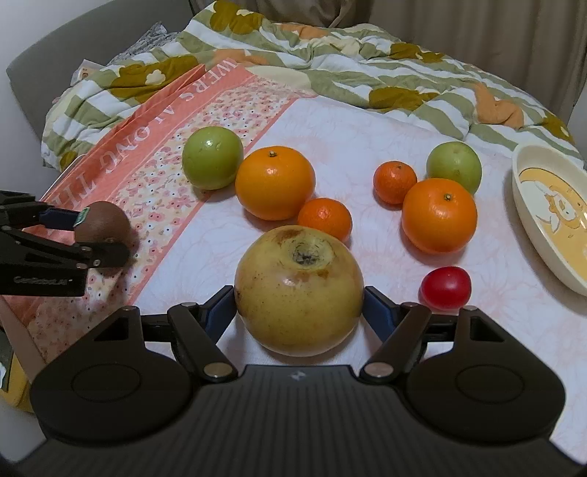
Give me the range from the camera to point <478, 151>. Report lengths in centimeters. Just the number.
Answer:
25.9
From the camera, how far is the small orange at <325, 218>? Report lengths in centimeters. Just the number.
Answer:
17.5
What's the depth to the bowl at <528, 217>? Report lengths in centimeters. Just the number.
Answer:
16.9
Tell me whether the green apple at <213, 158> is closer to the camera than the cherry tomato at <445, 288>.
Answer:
no
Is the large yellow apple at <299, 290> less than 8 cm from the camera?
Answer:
no
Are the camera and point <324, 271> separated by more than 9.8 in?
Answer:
no
